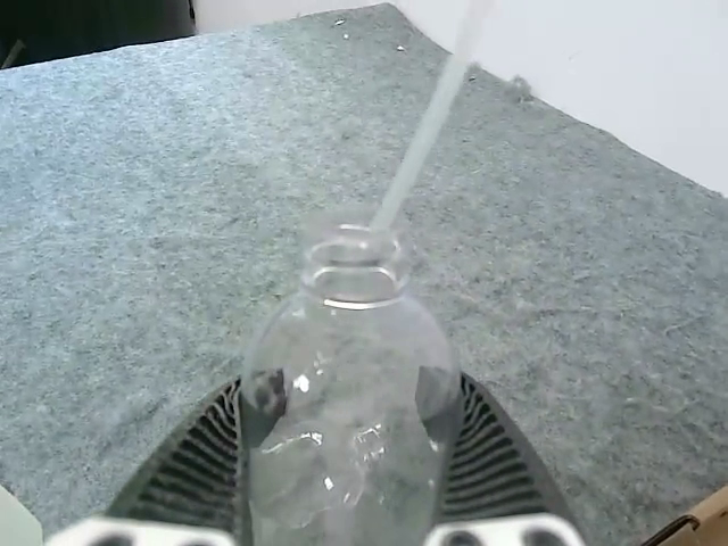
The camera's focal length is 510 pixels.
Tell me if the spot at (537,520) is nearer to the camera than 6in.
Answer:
Yes
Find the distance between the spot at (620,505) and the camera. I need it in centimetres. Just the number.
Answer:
22.3
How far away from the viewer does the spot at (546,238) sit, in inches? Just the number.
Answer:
13.0
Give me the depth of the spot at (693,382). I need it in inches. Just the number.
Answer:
10.5
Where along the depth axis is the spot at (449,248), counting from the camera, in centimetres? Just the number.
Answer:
31.9
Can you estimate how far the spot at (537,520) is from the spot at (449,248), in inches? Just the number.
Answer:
9.8
